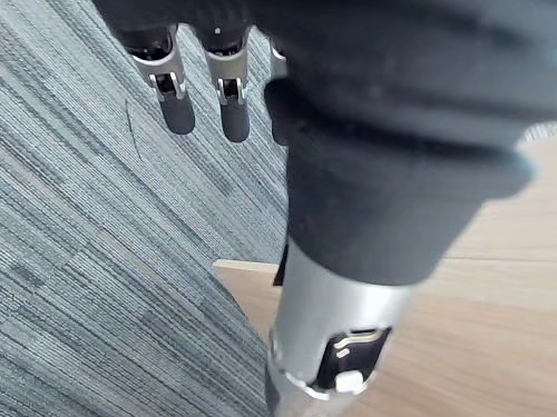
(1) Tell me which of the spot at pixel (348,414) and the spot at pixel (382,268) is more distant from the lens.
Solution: Looking at the spot at pixel (348,414) and the spot at pixel (382,268), the one further back is the spot at pixel (348,414).
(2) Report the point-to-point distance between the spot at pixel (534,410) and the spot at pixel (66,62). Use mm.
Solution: In the real scene, the spot at pixel (534,410) and the spot at pixel (66,62) are separated by 730 millimetres, point to point.
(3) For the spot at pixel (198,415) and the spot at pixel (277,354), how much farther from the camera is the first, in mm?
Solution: The spot at pixel (198,415) is farther from the camera than the spot at pixel (277,354) by 519 millimetres.
